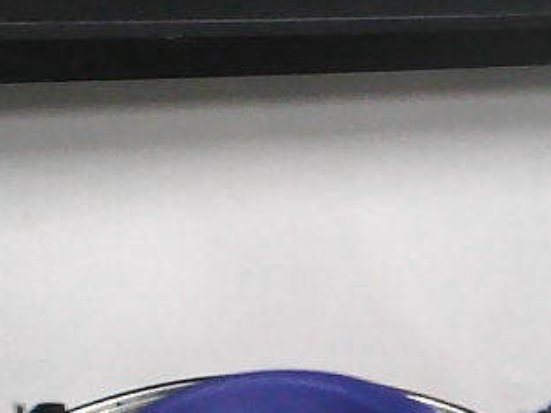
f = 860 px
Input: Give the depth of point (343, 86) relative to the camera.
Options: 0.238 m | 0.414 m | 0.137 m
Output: 0.414 m
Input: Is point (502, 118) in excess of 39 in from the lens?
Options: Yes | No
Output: No
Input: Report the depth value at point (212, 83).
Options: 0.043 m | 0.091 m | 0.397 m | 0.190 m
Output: 0.397 m
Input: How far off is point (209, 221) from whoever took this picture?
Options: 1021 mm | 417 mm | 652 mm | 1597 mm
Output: 417 mm
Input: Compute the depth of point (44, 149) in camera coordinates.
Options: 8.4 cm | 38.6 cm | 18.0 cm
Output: 38.6 cm
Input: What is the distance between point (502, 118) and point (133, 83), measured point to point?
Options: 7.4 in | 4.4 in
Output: 7.4 in
